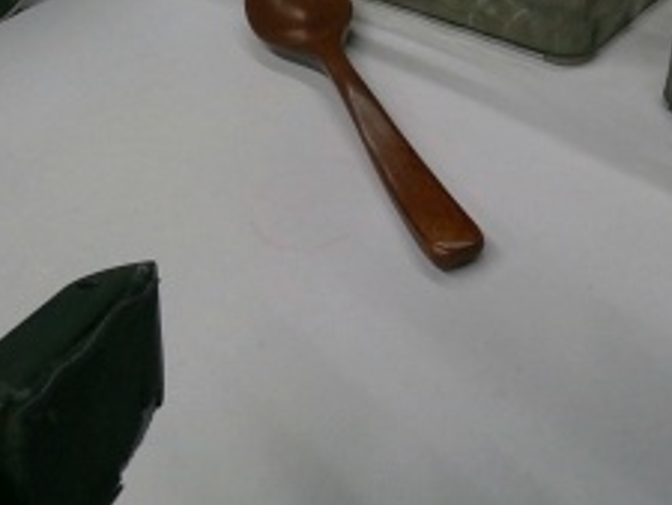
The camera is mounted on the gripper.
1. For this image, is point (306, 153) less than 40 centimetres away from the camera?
Yes
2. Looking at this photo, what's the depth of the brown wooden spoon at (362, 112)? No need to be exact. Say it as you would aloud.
Twenty-one centimetres
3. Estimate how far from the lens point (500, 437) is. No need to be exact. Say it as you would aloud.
Fourteen centimetres
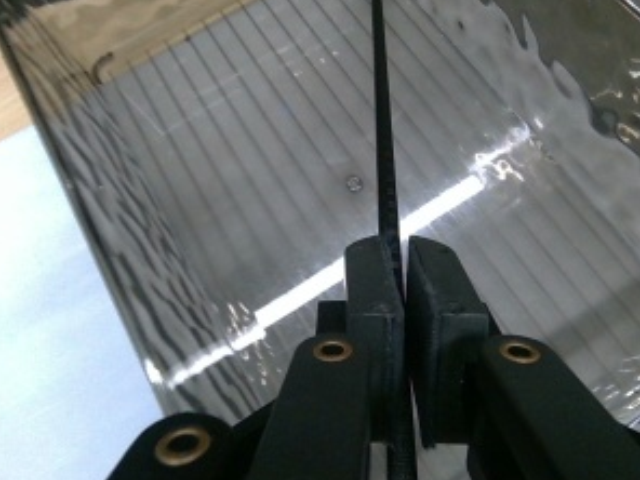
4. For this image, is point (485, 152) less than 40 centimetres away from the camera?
Yes
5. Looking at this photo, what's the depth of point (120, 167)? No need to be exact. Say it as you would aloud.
Nineteen centimetres
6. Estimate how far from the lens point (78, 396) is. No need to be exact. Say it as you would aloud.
Nineteen centimetres
